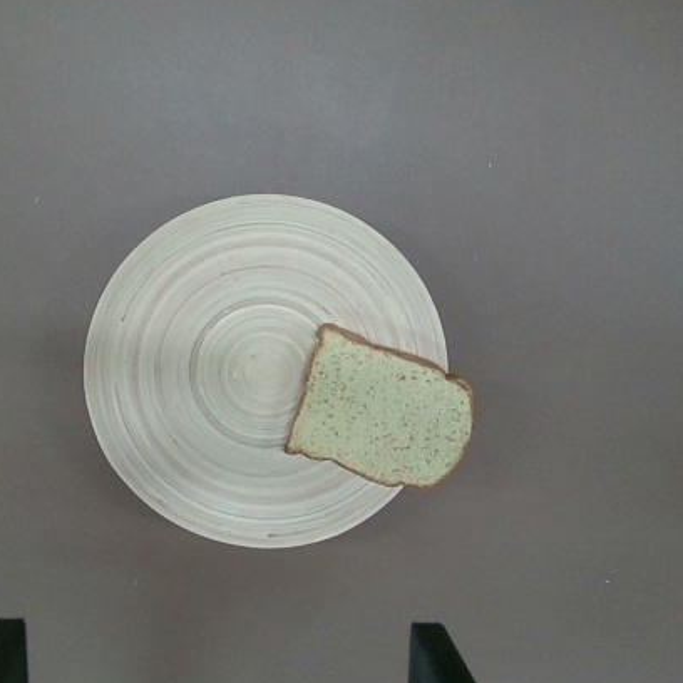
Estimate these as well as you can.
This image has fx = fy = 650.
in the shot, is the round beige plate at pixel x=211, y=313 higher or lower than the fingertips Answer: In the shot, the round beige plate at pixel x=211, y=313 appears higher than the fingertips.
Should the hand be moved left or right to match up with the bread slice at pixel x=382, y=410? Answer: Right, as far as I can tell.
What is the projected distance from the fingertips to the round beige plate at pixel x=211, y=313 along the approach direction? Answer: Approx. 39.4 centimetres.
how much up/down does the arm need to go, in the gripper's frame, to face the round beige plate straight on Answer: Target offset 9.2 centimetres up.
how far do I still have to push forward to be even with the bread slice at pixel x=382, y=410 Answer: 37.3 centimetres or so.
